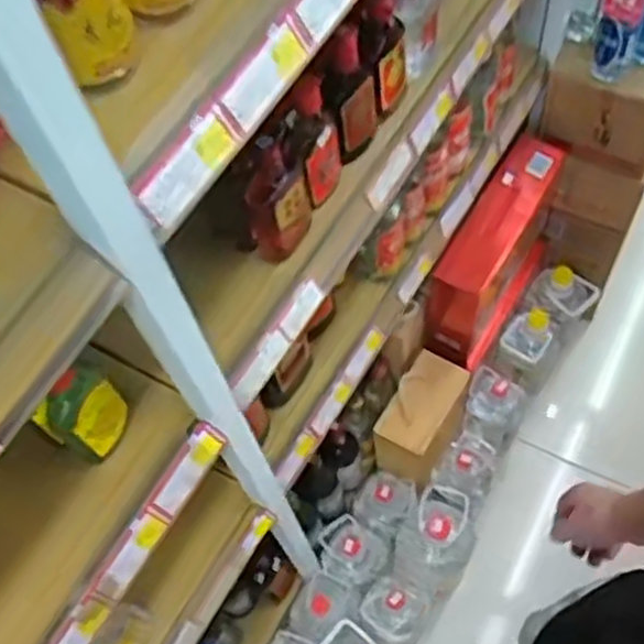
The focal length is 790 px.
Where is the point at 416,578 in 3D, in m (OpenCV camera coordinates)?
(0.180, 0.491, 1.460)

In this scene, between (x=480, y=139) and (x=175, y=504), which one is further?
(x=480, y=139)

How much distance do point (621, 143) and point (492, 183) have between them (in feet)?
0.860

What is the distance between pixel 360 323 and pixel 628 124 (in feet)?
1.923

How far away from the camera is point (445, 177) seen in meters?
1.174

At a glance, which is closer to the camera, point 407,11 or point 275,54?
point 275,54

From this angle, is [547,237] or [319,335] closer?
[319,335]

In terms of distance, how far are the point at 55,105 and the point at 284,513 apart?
2.497 feet

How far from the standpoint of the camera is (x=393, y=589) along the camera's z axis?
4.444 feet

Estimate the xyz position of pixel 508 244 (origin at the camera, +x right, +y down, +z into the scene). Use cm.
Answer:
(31.7, -13.0, 133.8)

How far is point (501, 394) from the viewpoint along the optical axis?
61.00 inches

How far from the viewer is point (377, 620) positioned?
1.369 m

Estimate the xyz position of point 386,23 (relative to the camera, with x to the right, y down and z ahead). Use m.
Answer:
(0.070, -0.301, 0.845)

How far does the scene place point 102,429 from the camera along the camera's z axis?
73.3cm

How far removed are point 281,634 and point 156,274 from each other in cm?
101.4

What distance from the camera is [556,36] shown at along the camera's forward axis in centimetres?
123.4

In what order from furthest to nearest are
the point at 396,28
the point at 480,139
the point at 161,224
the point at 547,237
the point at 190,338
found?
the point at 547,237
the point at 480,139
the point at 396,28
the point at 190,338
the point at 161,224

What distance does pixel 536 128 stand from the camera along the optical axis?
1407 mm

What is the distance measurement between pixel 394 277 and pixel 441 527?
1.500 feet

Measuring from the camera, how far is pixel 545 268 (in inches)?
65.74

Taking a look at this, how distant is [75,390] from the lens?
694 mm

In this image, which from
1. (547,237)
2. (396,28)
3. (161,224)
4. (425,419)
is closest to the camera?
(161,224)

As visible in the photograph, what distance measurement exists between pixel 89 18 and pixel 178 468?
405 millimetres
